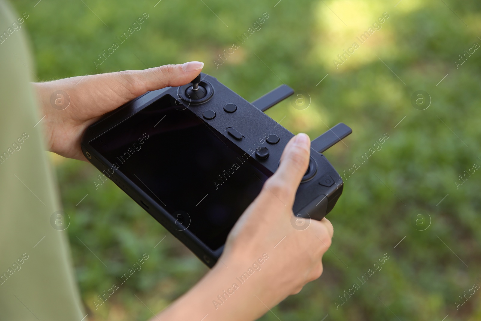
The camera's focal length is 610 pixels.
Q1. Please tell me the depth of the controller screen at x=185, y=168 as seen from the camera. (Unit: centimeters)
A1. 42 cm

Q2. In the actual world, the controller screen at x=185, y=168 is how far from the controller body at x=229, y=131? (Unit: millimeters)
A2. 41 mm

